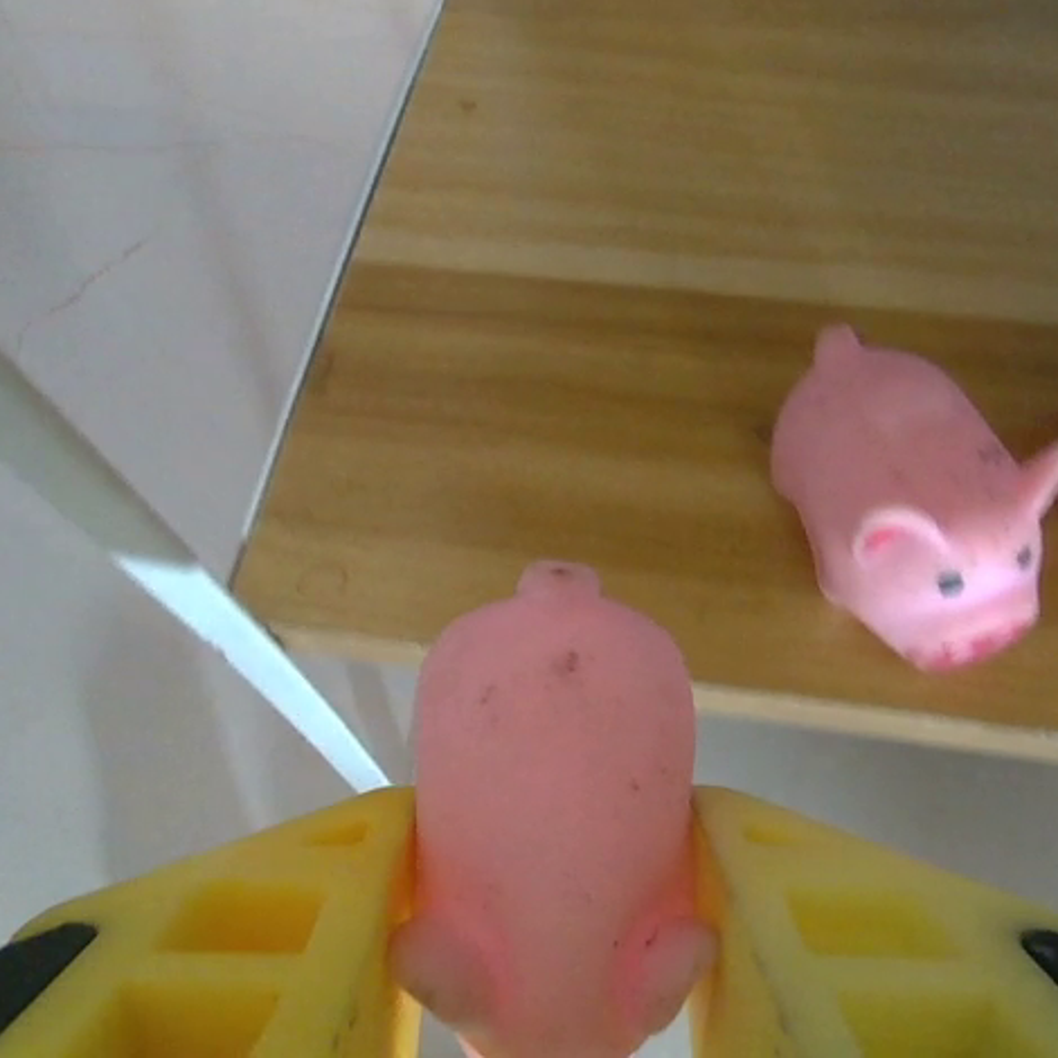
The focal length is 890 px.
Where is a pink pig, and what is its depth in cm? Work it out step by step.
Pixel: (550, 766)
Edges: (417, 809), (692, 809)
Size in the image = 692 - 417 = 275 px
True size ≈ 2.5 cm
Depth = focal length · true size / size in the image = 890 · 2.5 / 275 = 8.1 cm
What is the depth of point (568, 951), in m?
0.074
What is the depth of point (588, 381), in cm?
16.2
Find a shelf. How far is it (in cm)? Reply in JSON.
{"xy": [730, 406], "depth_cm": 15.8}
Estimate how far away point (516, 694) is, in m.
0.080
